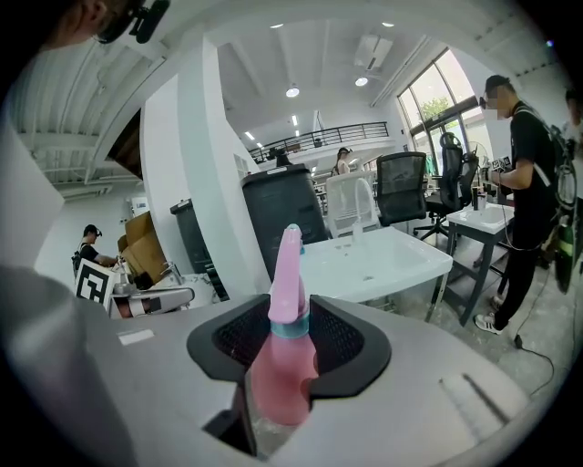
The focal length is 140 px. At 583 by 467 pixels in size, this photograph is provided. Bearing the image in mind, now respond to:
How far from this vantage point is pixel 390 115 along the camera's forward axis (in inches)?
160.87

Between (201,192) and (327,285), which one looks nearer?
(327,285)

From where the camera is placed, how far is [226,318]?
6.0 cm

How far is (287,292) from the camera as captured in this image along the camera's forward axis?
0.282ft

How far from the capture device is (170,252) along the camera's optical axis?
1.05m

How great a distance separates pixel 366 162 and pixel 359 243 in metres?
5.98

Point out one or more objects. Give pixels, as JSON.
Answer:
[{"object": "spray bottle", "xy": [284, 366]}]

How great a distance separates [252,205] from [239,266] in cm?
42.7

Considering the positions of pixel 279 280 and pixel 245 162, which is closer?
pixel 279 280

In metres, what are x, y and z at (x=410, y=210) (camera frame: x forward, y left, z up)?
(1.053, -1.099, 0.175)

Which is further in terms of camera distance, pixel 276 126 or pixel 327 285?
pixel 276 126

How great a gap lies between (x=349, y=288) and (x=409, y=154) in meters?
1.17

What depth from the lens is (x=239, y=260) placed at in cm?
70.3

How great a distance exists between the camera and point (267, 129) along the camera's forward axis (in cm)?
520.9

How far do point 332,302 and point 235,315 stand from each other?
6.1 centimetres

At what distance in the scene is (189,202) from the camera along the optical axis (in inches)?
36.66

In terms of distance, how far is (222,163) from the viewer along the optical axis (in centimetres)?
65.3

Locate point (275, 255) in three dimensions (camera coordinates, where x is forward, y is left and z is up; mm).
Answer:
(996, 129, -198)
